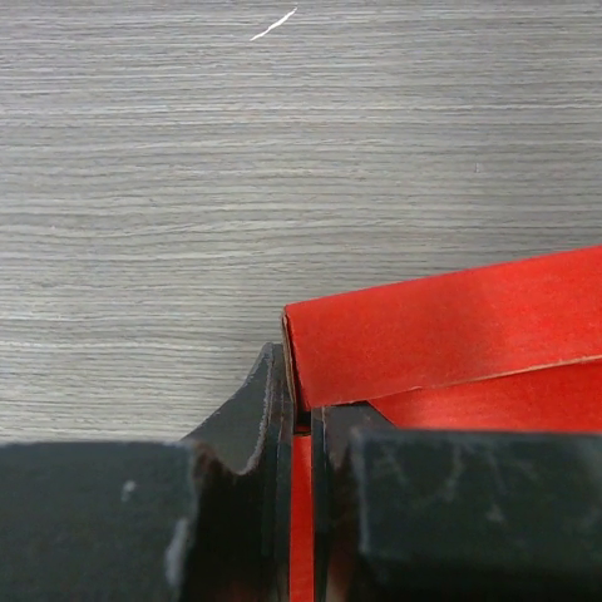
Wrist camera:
Input: Compared with the jaws, is the white scrap near [262, 31] on the left or the right?
Output: left
